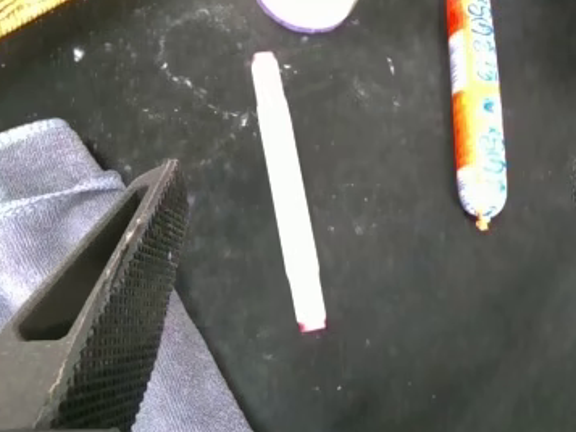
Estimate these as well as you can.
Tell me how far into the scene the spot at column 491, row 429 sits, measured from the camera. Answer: Around 27 cm.
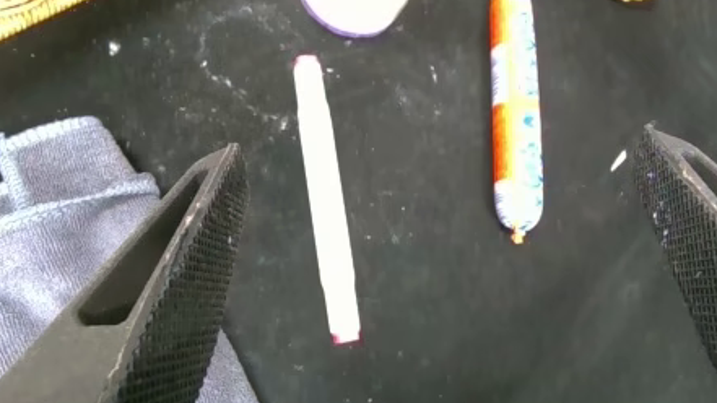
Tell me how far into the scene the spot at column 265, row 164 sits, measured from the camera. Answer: Around 28 cm.
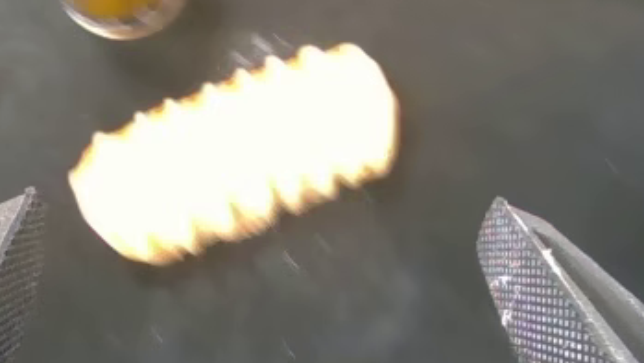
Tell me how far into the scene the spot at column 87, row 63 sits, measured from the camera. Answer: Around 30 cm.
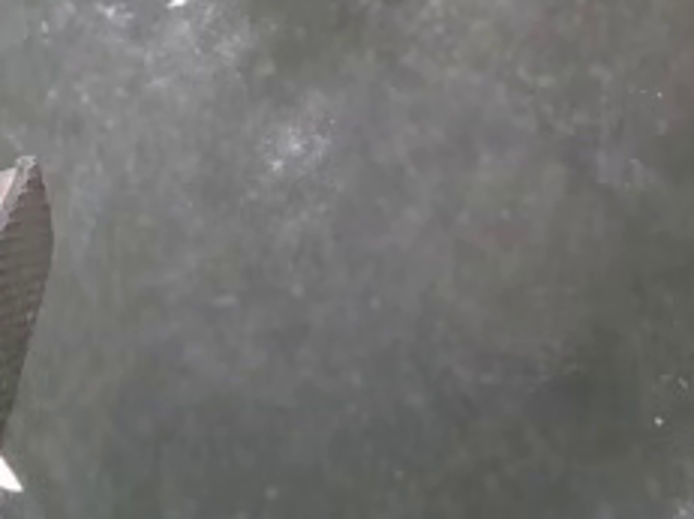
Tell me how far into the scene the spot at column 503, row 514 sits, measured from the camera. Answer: Around 23 cm.
